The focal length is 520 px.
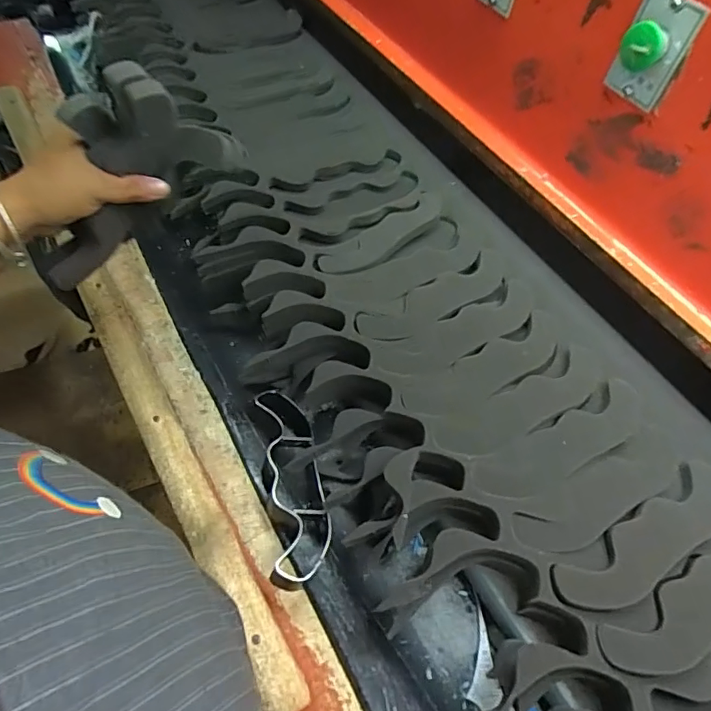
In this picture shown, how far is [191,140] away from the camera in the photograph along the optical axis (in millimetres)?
420

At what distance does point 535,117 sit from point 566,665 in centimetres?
56.9

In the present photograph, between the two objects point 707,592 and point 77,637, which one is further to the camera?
point 707,592

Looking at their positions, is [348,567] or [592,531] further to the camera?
[348,567]

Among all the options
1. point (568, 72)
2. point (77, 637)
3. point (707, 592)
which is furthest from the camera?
point (568, 72)

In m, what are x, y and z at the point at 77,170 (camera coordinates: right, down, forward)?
(-0.217, -0.144, 0.405)

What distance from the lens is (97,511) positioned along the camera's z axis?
28.3 centimetres

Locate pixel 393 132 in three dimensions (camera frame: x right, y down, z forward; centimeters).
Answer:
(5.8, -34.2, 79.5)

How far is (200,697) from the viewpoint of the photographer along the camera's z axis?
0.812ft

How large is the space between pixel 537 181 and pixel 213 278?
416 millimetres

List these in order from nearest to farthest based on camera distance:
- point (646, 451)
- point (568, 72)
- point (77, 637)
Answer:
point (77, 637) → point (646, 451) → point (568, 72)

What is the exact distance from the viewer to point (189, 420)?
57.1 centimetres

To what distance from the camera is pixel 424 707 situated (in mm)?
449

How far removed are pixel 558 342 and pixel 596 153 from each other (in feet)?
0.700

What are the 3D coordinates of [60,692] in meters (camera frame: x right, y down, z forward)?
(-0.113, 0.129, 0.198)

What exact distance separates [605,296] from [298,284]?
388mm

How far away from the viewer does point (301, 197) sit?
27.56 inches

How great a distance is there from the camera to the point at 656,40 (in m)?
0.463

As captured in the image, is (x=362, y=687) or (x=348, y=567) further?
(x=348, y=567)

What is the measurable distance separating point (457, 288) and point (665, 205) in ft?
0.732

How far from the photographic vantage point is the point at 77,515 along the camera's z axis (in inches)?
10.68

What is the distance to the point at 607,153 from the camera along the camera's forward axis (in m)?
0.561

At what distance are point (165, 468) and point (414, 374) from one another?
265mm
